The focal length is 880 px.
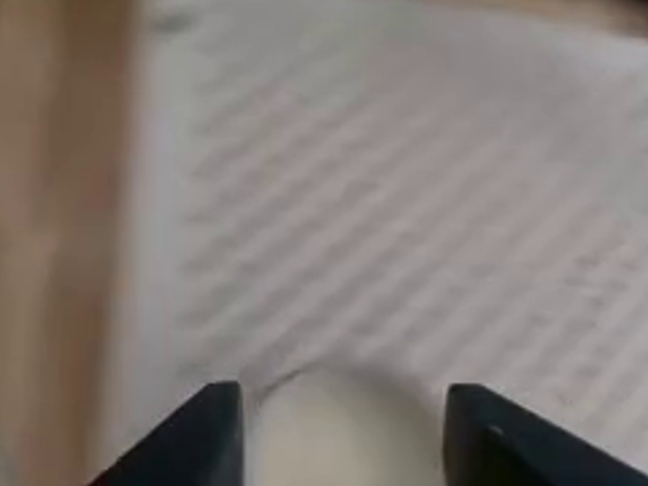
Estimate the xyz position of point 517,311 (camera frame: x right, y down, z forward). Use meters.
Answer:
(0.060, 0.022, 0.276)

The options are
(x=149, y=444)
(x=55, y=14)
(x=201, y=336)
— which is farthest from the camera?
(x=55, y=14)

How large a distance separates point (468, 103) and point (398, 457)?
0.476ft

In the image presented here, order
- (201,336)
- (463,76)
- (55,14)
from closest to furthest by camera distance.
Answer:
(201,336) < (463,76) < (55,14)

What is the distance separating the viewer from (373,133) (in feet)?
0.958

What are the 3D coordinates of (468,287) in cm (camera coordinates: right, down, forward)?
(4.4, 1.4, 27.5)

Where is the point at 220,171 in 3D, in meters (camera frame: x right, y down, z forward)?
(-0.032, -0.022, 0.269)

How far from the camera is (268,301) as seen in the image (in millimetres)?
254

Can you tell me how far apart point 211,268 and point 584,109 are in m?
0.154

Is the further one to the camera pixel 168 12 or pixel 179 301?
pixel 168 12

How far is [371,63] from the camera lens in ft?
1.001

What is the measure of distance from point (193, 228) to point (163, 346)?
0.039 meters

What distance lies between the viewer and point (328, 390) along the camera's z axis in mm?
211

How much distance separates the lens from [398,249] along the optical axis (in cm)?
27.4

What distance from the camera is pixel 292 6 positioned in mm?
308

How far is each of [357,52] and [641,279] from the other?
122 mm

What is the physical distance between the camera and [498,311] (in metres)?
0.274

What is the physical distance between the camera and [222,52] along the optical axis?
29.0 cm

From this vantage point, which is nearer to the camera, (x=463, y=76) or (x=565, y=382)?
(x=565, y=382)

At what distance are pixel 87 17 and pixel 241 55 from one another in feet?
0.706

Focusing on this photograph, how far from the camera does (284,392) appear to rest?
0.207 m

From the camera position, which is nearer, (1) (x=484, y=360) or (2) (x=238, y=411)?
(2) (x=238, y=411)
